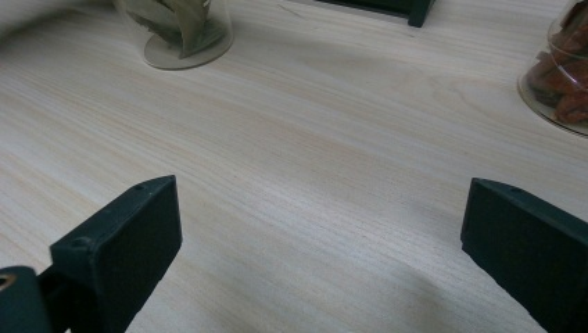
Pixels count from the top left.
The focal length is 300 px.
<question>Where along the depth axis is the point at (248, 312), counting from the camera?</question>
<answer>4.1 in</answer>
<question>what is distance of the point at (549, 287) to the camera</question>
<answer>2.5 in</answer>
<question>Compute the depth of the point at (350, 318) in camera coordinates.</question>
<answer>4.0 in</answer>
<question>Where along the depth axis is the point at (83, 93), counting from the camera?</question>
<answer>7.2 in</answer>
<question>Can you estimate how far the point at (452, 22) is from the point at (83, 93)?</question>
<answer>9.8 in</answer>
